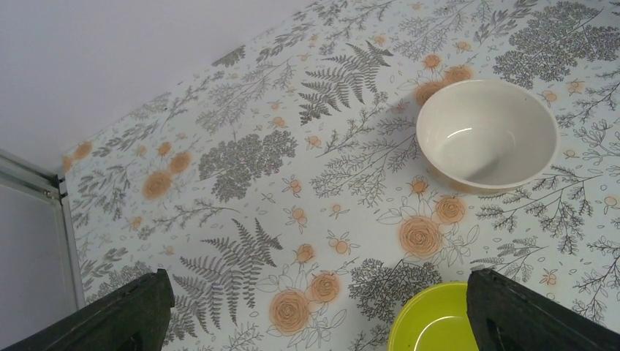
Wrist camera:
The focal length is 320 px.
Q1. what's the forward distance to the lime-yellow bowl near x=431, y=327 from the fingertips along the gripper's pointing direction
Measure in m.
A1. 0.114 m

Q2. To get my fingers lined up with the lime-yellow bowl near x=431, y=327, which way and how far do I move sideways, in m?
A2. right: 0.097 m

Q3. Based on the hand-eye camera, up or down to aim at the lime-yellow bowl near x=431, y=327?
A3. down

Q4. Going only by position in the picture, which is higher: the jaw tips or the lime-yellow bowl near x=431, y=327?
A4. the jaw tips

